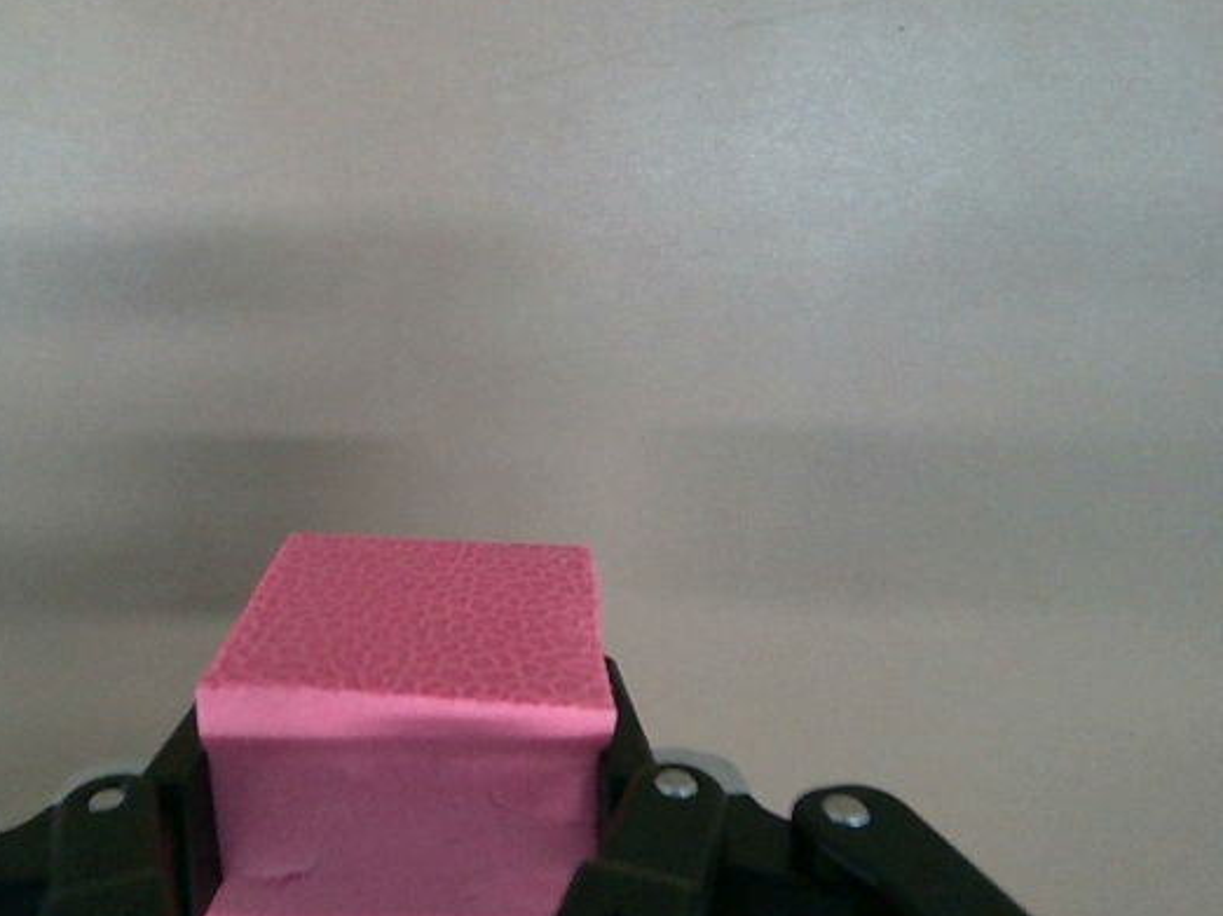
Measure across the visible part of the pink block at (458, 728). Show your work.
Real size: about 5.7 cm
Opposite edges: (200, 728), (612, 728)
Size in the image = 612 - 200 = 412 px
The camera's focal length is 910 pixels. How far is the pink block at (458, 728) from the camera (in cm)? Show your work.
Depth = focal length * real size / size in the image = 910 * 5.7 / 412 = 12.6 cm
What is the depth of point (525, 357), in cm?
31.8
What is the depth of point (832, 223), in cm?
30.6
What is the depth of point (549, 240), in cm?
31.1
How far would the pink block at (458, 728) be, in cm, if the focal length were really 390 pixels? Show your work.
Depth = focal length * real size / size in the image = 390 * 5.7 / 412 = 5.4 cm
